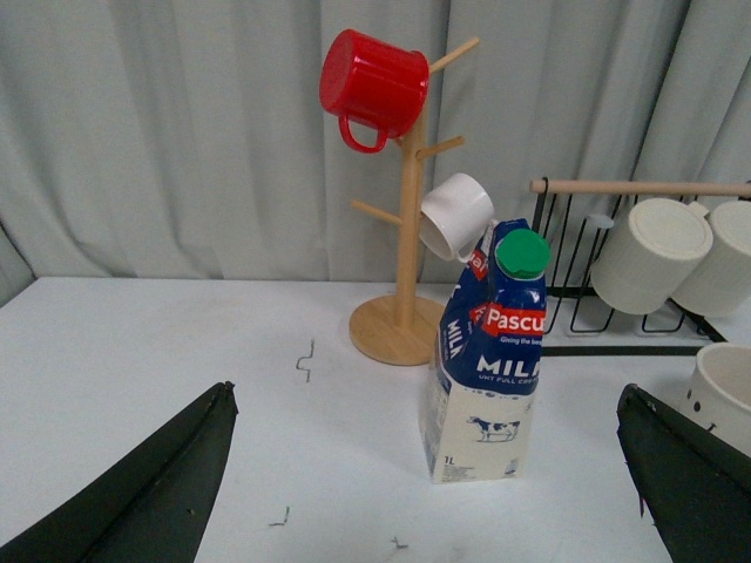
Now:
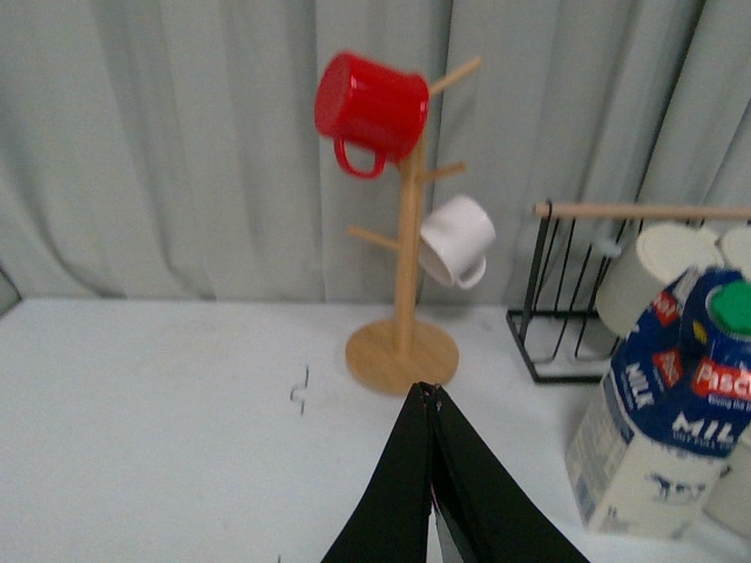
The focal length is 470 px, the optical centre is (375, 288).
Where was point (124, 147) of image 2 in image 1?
[136, 127]
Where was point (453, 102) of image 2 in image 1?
[453, 82]
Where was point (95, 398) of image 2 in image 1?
[110, 368]
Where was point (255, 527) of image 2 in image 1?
[265, 482]
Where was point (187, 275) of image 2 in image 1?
[195, 253]
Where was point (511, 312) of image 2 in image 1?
hidden
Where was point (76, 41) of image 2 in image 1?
[90, 23]
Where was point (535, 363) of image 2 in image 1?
hidden
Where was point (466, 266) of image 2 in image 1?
[465, 241]
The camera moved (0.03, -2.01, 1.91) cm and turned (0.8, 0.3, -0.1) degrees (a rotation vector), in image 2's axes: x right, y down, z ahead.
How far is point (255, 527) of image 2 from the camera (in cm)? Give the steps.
Same point in image 1: (265, 482)
Lens distortion: small
Corrected for the turn = (265, 482) rotated by (-0.8, -0.3, 0.1) degrees = (261, 490)
Shift in y = 490 − 527 = -37 px
Pixels from centre = 490 − 288 = 202 px
Depth = (focal length × move down − pixels from centre × move ahead) / shift = (470 × (-2.01) − 202 × 1.91) / (-37) = (-944.7 − 385.82) / (-37) = -1330.52 / (-37) = 36.0 cm
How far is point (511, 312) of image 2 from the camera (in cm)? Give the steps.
Same point in image 1: hidden, so can't triangulate
Estimated depth ≈ 59.5 cm
